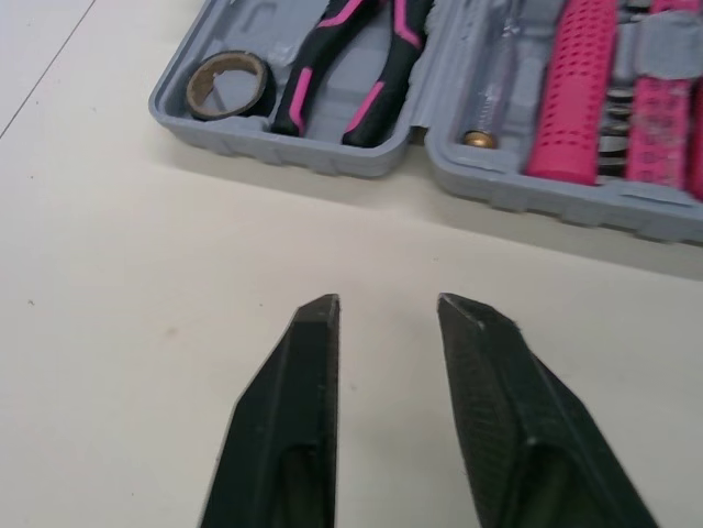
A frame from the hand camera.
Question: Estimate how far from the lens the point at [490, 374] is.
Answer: 6.7 centimeters

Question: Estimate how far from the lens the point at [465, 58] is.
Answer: 16.7 centimeters

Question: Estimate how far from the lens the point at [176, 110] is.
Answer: 19.4 centimeters

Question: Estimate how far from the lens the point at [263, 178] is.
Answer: 18.0 centimeters

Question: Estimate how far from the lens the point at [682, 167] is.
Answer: 14.1 centimeters

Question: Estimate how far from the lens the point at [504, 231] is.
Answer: 15.6 centimeters

